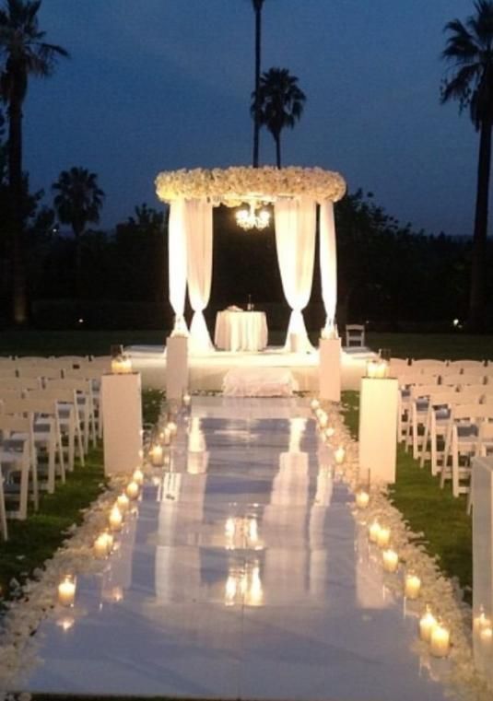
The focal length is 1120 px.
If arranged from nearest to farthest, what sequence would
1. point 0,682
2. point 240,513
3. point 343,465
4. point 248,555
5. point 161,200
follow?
point 0,682
point 248,555
point 240,513
point 343,465
point 161,200

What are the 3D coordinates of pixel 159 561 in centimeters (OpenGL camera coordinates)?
(-51, -124, -655)

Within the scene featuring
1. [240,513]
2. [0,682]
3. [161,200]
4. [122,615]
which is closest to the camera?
[0,682]

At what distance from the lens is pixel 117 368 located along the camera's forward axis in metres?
9.91

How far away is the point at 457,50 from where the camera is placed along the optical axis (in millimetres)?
34250

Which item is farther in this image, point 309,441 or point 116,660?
point 309,441

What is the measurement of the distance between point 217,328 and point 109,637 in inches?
618

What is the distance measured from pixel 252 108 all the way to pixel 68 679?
48757 mm

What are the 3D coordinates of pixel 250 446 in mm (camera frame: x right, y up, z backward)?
(37, -959, -11188)

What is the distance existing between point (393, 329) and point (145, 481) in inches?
1055

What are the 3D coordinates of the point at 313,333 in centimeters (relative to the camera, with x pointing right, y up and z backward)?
(195, 48, -3238)

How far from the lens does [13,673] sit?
15.4ft

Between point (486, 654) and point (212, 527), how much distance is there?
3103mm

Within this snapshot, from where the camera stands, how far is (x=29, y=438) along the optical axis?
8.09 m

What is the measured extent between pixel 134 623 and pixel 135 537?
5.85ft

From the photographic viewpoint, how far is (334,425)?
12.8m

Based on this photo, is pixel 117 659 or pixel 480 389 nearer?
pixel 117 659

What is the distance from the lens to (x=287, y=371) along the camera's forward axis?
16.4 m

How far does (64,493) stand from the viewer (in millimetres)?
8969

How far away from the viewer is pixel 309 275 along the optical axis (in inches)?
729

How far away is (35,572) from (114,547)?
0.72m

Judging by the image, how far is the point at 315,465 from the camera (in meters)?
10.1

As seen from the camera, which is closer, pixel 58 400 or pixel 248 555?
pixel 248 555
